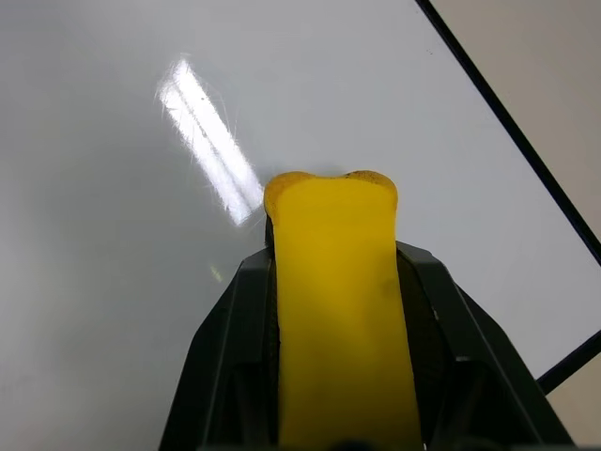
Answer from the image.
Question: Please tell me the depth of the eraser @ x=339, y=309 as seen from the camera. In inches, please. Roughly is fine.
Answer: 3 inches

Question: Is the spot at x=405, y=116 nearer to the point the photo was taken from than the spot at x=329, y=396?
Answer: No

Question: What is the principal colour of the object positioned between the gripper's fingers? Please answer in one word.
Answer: Yellow

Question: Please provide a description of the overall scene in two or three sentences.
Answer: A yellow object with a browner far edge is positioned between the black fingers of a gripper. Beyond it lies a smooth, glossy, whitish-grey surface with a bright light reflection and a black border. A beige area is visible outside the border on the right.

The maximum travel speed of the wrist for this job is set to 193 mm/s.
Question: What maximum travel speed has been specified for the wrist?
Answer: The specified maximum travel speed of the wrist is 193 mm/s.

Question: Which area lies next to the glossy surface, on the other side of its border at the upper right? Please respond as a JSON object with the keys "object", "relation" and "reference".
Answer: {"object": "beige area", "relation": "next to", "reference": "glossy whitish-grey surface"}

